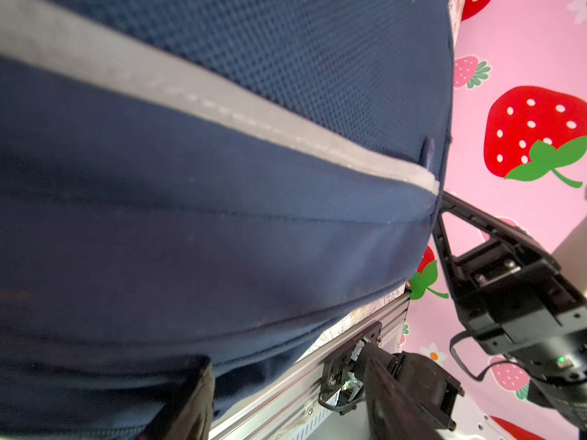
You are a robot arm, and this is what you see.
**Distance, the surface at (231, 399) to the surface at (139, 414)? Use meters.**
approximately 0.038 m

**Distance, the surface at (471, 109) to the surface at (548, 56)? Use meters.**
approximately 0.137 m

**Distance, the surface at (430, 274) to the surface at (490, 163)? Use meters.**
approximately 0.279 m

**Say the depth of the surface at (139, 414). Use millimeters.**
approximately 78 mm

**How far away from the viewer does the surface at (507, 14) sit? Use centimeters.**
approximately 56.4 cm

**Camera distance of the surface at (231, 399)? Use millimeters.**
approximately 104 mm

